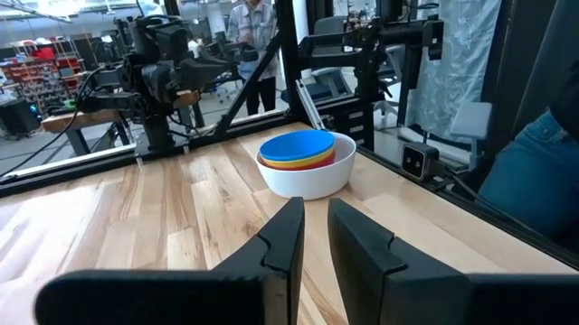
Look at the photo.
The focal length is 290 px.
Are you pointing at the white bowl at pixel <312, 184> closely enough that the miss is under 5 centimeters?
no
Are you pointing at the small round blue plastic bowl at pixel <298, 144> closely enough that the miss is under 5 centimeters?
no
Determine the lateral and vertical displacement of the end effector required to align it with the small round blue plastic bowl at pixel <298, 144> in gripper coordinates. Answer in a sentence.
Shift 0.1 centimeters right and 8.7 centimeters down.
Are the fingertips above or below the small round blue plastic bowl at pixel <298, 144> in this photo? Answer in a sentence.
In the photo, the fingertips are below the small round blue plastic bowl at pixel <298, 144>.
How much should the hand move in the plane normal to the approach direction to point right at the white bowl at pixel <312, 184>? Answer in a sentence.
Go 1.8 centimeters right and 11.2 centimeters down.
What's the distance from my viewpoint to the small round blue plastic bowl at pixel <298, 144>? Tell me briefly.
Roughly 52.0 centimeters.
